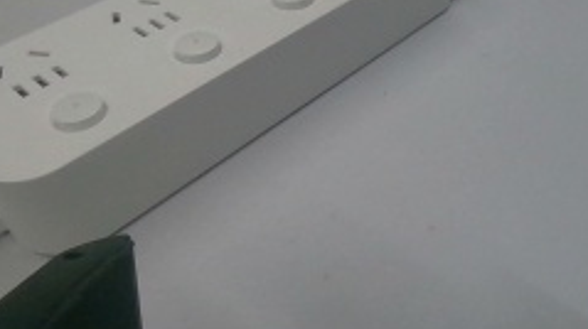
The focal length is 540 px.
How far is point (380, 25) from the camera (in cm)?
20.5
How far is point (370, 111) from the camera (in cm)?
19.4
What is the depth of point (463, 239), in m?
0.157
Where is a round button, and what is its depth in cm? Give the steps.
Pixel: (77, 114)
Endpoints: (52, 112), (107, 112)
Apparent span = 107 - 52 = 55 px
True span: about 1.5 cm
Depth = focal length * true span / apparent span = 540 * 1.5 / 55 = 14.7 cm
